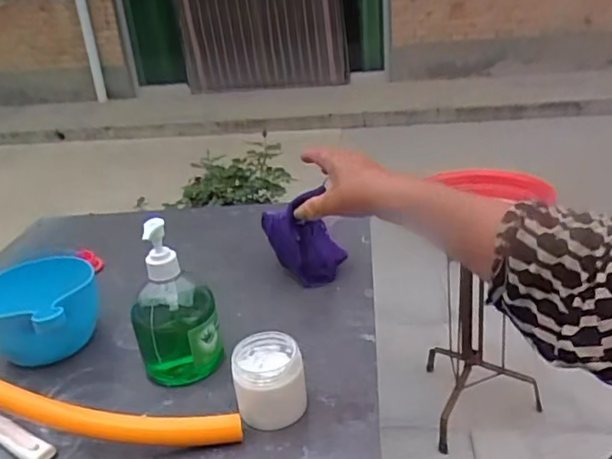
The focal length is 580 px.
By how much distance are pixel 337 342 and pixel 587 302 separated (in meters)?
0.303

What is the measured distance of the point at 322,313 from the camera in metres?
0.705

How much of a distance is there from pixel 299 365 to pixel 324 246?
0.273m

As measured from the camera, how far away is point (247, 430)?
527mm

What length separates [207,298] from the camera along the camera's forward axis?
59.8 cm

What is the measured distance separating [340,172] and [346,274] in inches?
9.79

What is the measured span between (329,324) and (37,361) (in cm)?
33.5

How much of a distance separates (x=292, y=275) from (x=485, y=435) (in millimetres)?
1231

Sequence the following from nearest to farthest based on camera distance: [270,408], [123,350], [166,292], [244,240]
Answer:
[270,408]
[166,292]
[123,350]
[244,240]

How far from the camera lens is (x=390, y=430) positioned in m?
1.736

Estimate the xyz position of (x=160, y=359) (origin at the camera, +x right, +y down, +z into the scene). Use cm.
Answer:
(-15.1, 13.5, 60.1)

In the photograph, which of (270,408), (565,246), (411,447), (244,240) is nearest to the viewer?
(565,246)

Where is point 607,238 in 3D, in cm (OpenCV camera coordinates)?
(21.8, 0.6, 41.8)

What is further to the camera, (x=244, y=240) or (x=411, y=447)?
(x=411, y=447)

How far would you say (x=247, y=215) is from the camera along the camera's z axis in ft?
3.263

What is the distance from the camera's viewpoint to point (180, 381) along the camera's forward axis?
0.605 metres

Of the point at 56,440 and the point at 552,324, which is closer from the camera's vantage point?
the point at 552,324

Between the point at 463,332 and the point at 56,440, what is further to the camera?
the point at 463,332

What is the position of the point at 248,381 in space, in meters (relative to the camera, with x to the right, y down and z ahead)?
(-0.051, 0.133, 0.504)

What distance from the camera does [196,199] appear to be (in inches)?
65.13

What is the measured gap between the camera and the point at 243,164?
1764 mm

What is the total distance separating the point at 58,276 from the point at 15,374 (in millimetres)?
117

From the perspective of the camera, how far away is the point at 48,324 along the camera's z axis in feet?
1.662
